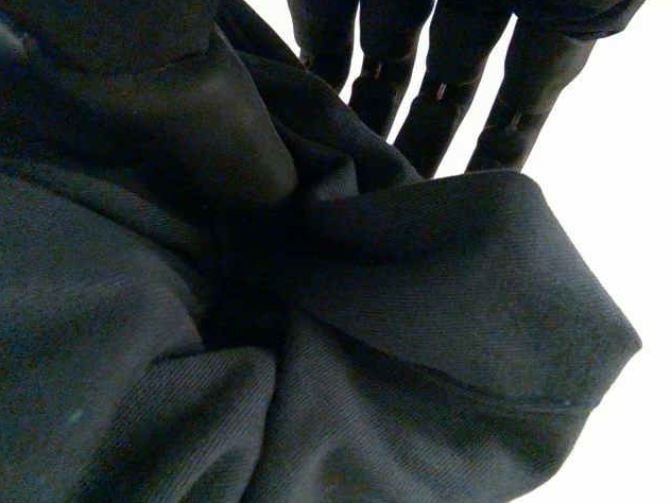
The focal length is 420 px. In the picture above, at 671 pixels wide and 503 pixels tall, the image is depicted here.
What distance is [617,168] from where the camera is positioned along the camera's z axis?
66.6 cm

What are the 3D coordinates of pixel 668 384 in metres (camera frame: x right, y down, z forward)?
(0.447, 0.179, 0.561)

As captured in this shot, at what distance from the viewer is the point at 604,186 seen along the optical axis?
0.648 m

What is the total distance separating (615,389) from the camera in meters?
0.545

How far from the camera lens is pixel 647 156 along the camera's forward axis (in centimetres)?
68.6

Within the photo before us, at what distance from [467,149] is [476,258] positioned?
22.95 inches

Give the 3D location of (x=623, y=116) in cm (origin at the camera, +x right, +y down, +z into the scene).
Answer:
(48.9, -23.0, 70.4)

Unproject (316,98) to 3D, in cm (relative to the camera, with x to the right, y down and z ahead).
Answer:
(-0.5, -4.1, 11.2)

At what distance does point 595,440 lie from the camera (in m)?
0.517

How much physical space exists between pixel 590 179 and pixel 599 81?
0.204 meters

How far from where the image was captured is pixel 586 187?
2.100 feet

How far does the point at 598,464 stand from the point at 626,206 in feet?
1.249

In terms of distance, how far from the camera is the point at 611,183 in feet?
2.144

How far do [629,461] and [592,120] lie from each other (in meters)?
0.509

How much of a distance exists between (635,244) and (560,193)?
13.7cm

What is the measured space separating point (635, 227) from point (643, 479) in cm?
34.8

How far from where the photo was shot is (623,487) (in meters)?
0.506

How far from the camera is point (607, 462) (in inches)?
20.15
